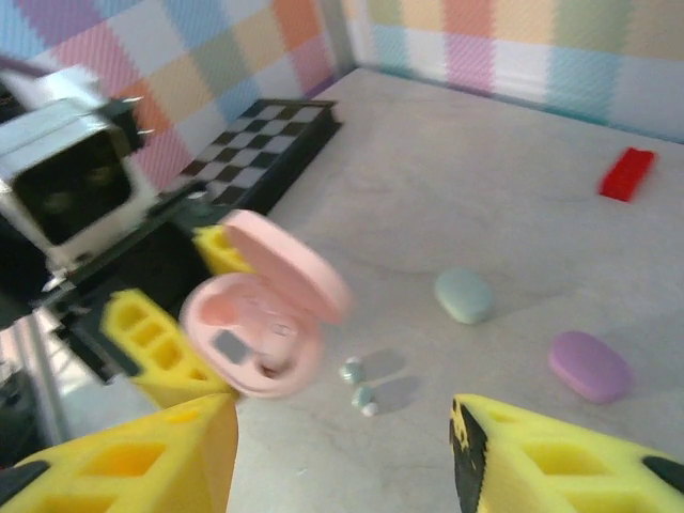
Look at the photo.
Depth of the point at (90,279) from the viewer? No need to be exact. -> about 0.18 metres
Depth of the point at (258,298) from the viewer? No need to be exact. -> about 0.17 metres
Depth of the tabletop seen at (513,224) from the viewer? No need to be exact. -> about 0.47 metres
